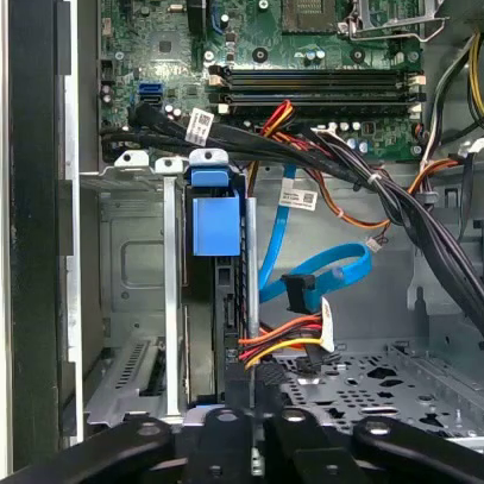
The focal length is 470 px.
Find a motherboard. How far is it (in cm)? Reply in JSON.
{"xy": [308, 32], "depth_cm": 36.2}
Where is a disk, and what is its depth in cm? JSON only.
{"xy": [214, 225], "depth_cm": 21.4}
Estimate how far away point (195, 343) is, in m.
0.218
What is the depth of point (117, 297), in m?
0.365
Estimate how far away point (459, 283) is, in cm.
24.9
